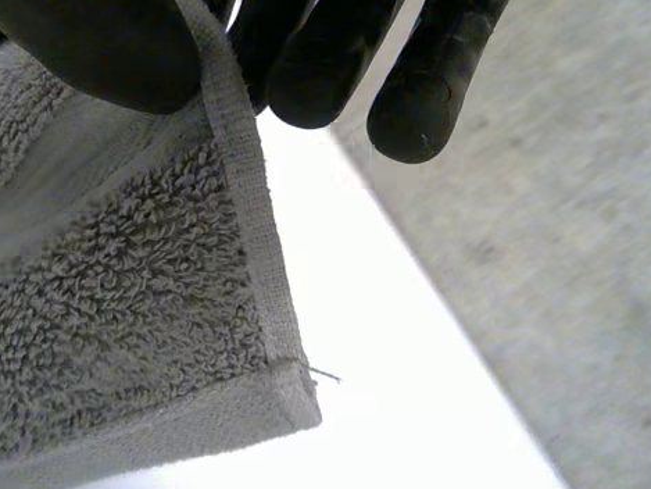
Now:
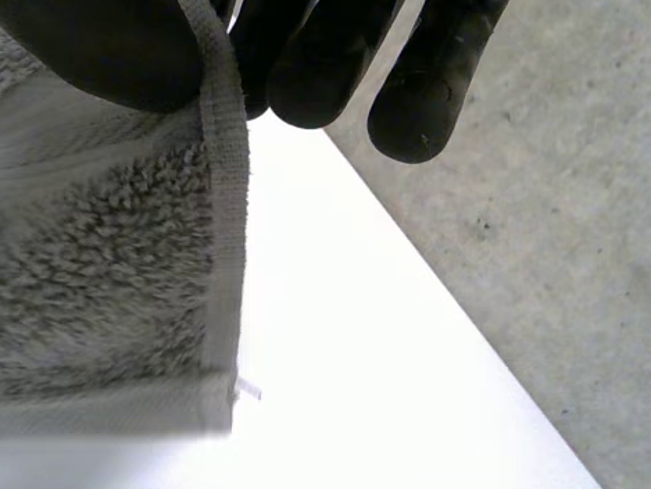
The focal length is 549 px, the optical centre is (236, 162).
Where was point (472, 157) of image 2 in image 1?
[480, 181]
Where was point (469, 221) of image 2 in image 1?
[472, 243]
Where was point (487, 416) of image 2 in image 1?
[474, 436]
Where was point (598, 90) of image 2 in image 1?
[609, 124]
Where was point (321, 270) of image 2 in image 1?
[319, 284]
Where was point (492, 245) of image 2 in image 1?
[493, 268]
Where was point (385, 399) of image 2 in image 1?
[370, 414]
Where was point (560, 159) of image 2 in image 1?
[565, 189]
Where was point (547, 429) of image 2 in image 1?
[536, 454]
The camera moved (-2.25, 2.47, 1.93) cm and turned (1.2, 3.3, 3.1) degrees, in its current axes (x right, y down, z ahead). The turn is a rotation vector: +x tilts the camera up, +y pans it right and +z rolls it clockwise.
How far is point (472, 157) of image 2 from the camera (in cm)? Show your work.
In image 1: (480, 181)
Lens distortion: small
With the camera's turn undone = (480, 181) rotated by (-1.2, -3.3, -3.1) degrees = (444, 180)
Disparity in x = 444 - 472 = -28 px
Pixels from centre = 444 - 236 = 208 px
Depth = (focal length * move right - pixels from centre * move ahead) / disparity = (549 * (-2.25) - 208 * 1.93) / (-28) = (-1235.25 - 401.44) / (-28) = -1636.69 / (-28) = 58.5 cm
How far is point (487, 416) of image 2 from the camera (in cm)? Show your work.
In image 1: (474, 436)
Lens distortion: small
With the camera's turn undone = (474, 436) rotated by (-1.2, -3.3, -3.1) degrees = (454, 431)
Disparity in x = 454 - 487 = -33 px
Pixels from centre = 454 - 236 = 218 px
Depth = (focal length * move right - pixels from centre * move ahead) / disparity = (549 * (-2.25) - 218 * 1.93) / (-33) = (-1235.25 - 420.74) / (-33) = -1655.99 / (-33) = 50.2 cm
